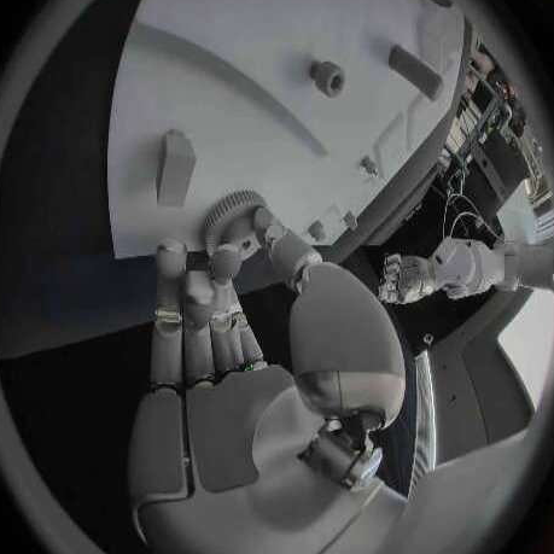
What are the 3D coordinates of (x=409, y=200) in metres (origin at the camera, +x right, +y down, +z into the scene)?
(0.759, -0.338, 0.712)

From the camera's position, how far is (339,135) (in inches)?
3.97

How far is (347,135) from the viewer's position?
105 mm

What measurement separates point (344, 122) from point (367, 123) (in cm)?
3.6

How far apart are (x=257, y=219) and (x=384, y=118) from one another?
0.162m

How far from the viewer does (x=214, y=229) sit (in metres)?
0.112

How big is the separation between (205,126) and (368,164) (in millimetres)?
180

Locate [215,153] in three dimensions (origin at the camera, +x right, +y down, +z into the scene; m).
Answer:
(-0.034, -0.056, 0.078)

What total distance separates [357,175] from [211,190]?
0.186 meters

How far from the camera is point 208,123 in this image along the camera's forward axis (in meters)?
0.063

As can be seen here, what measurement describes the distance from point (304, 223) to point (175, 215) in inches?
6.34

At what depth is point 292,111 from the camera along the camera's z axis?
0.069 m

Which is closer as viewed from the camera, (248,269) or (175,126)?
(175,126)

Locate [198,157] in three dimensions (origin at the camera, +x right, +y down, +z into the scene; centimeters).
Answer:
(-4.3, -5.3, 7.4)

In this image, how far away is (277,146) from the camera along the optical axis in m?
0.097

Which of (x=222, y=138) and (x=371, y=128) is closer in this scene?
(x=222, y=138)

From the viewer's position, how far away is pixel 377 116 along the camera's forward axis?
0.369 feet

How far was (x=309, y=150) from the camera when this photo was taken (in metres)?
0.114

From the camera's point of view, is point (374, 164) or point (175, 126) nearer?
point (175, 126)

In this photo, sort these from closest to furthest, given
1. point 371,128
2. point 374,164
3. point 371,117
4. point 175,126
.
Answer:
point 175,126, point 371,117, point 371,128, point 374,164

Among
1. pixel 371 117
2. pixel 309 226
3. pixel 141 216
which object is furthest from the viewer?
pixel 309 226

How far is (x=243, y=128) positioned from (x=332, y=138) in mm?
66

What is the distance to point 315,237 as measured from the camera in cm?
22.7
